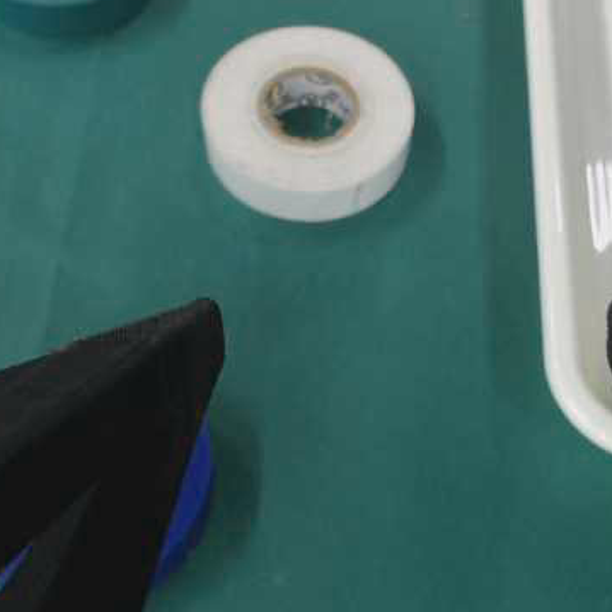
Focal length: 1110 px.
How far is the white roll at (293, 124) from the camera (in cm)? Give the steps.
Real span ≈ 7.4 cm
Edge pixels: (203, 124), (413, 124)
Span in the image = 413 - 203 = 210 px
Depth = focal length * real span / span in the image = 1110 * 7.4 / 210 = 39.1 cm
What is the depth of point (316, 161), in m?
0.383
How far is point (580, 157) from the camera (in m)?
0.412
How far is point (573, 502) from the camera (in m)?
0.346
